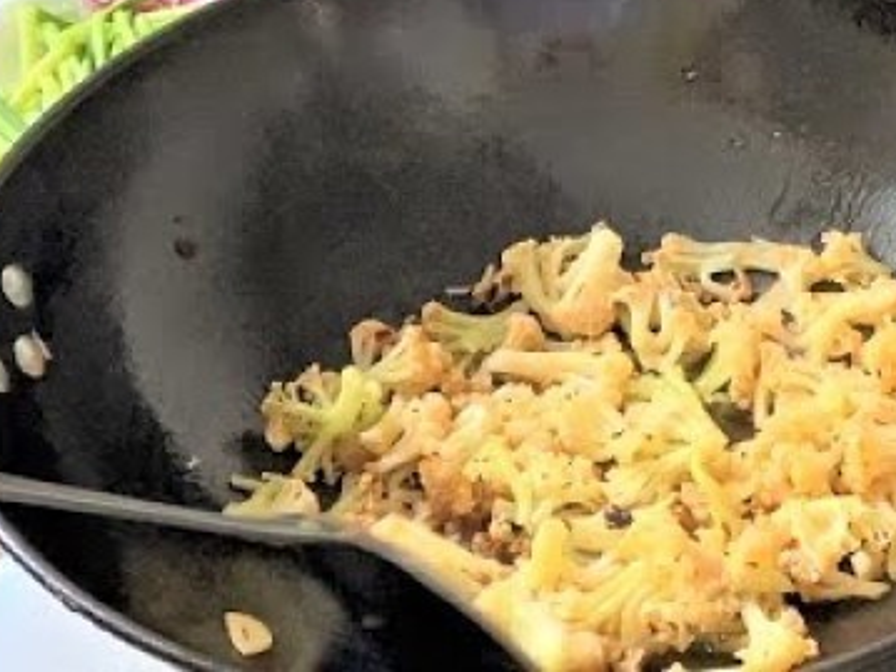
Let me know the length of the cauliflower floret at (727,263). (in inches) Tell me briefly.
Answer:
Around 1.9 in long.
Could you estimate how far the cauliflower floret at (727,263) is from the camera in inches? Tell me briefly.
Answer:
It's about 36.0 in away.
